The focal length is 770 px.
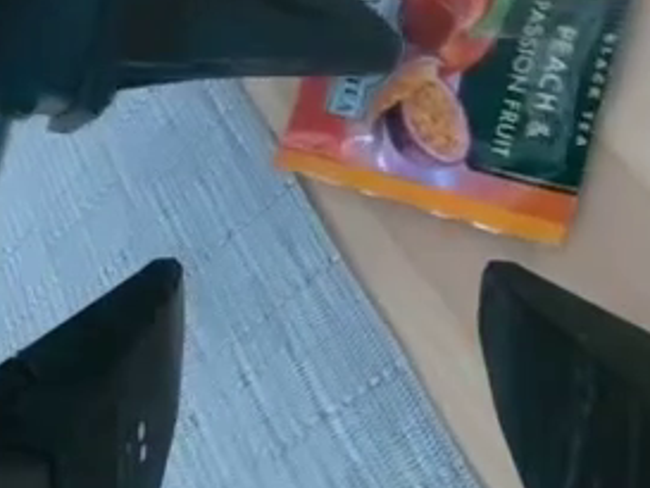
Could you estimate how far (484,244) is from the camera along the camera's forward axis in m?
0.170

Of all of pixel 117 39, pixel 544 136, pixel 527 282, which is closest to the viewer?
pixel 527 282

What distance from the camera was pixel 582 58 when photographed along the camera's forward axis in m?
0.162

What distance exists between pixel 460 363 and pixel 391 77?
6.9 centimetres

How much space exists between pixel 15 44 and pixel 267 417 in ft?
0.362

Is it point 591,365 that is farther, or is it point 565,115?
point 565,115

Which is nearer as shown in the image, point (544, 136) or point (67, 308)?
point (544, 136)

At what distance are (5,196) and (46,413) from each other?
0.227 metres

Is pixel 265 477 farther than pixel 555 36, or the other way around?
pixel 265 477

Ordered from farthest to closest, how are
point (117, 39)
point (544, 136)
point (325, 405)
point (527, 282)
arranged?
point (325, 405)
point (544, 136)
point (117, 39)
point (527, 282)

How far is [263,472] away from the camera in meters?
0.196

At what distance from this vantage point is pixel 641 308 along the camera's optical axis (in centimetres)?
15.2

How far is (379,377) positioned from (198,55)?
0.275 feet

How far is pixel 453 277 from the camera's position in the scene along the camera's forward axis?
0.173 m

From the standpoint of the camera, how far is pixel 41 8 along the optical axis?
0.134m

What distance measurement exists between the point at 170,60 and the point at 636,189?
98mm

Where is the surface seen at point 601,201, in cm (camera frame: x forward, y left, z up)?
(15.8, -5.5, 0.9)

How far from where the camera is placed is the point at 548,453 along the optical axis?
0.091 metres

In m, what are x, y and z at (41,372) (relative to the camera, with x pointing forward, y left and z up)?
(0.070, 0.026, -0.012)

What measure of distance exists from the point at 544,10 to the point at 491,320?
0.090 metres

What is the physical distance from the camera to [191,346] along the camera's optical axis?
213mm

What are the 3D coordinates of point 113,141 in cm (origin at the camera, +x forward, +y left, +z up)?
(23.9, 6.8, 3.3)

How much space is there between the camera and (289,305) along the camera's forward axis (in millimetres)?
197
